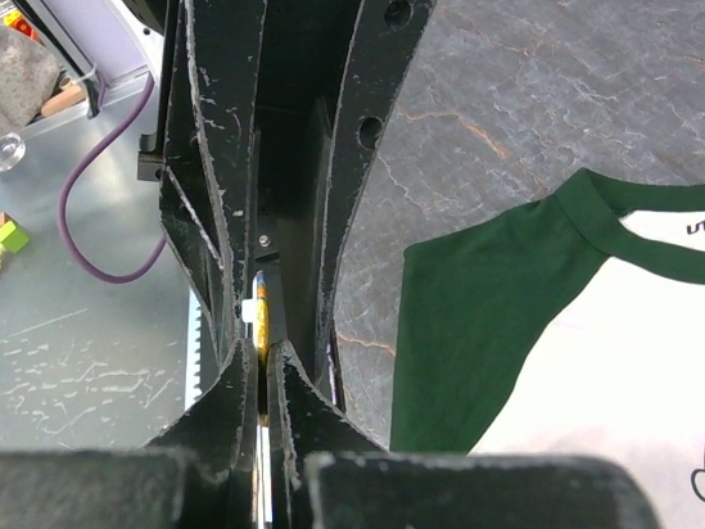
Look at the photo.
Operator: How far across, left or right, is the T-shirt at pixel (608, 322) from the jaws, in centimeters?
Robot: 21.8 centimeters to the right
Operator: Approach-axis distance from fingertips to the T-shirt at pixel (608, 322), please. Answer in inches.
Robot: 4.9 inches
